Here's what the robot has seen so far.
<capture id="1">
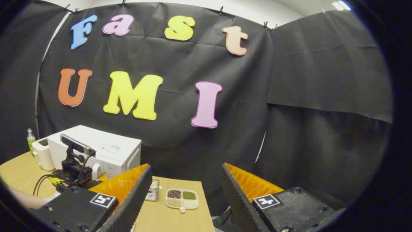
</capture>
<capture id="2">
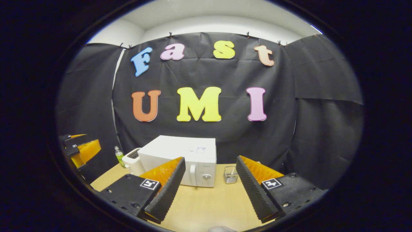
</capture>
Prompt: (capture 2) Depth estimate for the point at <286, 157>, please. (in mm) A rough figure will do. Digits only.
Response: 776

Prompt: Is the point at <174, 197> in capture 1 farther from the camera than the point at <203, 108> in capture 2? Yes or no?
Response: No.

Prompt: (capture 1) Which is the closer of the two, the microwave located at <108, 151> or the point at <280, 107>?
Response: microwave located at <108, 151>

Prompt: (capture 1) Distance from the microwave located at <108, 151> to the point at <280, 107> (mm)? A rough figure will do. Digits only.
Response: 978

